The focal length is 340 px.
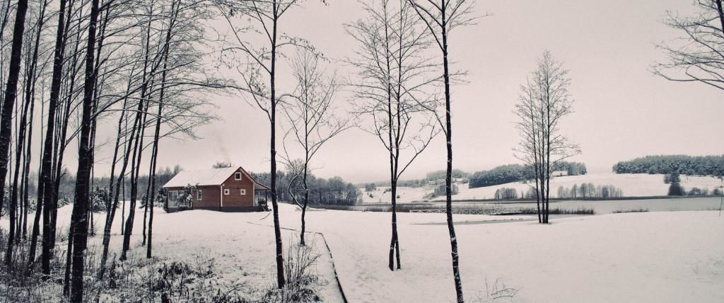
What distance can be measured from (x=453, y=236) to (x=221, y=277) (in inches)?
263

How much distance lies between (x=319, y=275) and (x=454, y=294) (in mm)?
3577

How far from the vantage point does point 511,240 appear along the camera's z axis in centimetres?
1503

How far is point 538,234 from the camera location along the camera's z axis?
625 inches

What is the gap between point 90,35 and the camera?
4.86 m

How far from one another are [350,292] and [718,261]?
10559 mm

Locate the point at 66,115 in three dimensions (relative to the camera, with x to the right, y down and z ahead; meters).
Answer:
(-7.25, -0.89, 8.26)

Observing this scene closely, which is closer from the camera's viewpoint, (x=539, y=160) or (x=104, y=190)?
(x=539, y=160)

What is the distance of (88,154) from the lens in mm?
4992

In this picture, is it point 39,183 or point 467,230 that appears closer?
point 39,183

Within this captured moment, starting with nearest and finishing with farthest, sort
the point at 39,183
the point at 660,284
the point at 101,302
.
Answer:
the point at 101,302 → the point at 660,284 → the point at 39,183

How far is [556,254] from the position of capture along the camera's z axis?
11.7m

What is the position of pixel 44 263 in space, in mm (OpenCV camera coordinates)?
(-7348, 2597, 7789)

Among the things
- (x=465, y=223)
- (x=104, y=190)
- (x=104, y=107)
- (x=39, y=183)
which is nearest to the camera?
(x=104, y=107)

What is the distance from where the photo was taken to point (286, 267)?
9.00 m

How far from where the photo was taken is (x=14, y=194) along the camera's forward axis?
9.65 metres

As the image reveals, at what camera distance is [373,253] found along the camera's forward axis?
507 inches

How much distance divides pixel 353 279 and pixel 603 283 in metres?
6.45

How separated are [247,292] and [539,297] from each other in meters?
6.83

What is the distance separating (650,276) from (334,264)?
8794 mm

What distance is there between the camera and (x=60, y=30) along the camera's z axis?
6.36 metres

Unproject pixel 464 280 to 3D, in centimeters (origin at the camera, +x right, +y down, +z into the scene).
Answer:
(285, 358, 933)
